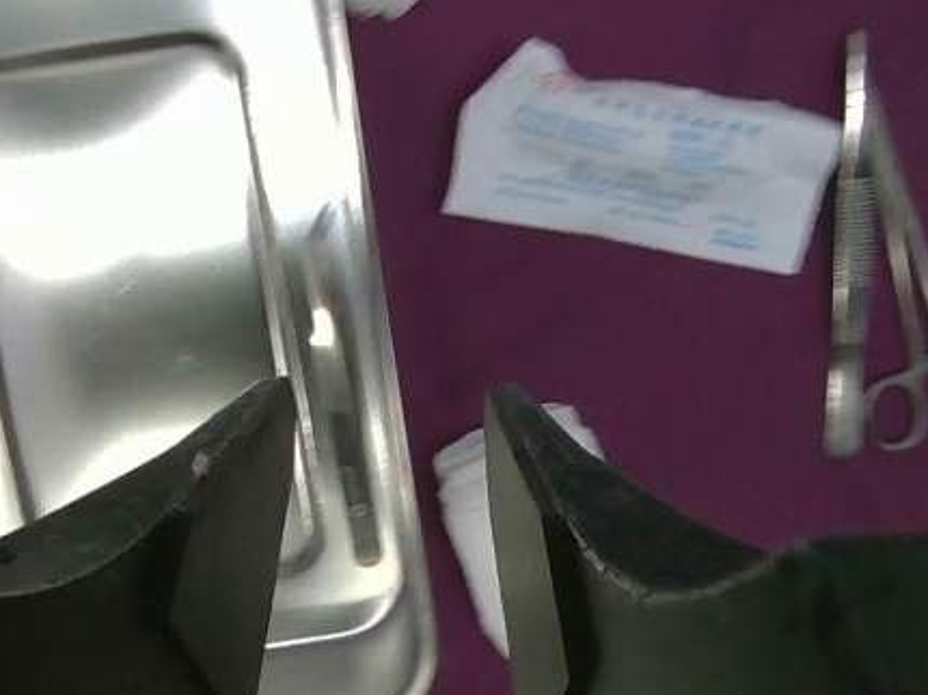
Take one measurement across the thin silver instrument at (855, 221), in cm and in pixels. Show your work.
True span ≈ 13.5 cm
Opposite edges: (844, 455), (864, 34)
Span in pixels = sqrt((864 - 844)^2 + (455 - 34)^2) = 421 px
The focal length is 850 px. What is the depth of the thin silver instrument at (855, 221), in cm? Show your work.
Depth = focal length * true span / span in pixels = 850 * 13.5 / 421 = 27.3 cm
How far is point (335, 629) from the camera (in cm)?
27.2
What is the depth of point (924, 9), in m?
0.257
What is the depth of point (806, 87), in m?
0.259
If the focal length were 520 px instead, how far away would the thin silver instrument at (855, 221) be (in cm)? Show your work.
Depth = focal length * true span / span in pixels = 520 * 13.5 / 421 = 16.7 cm
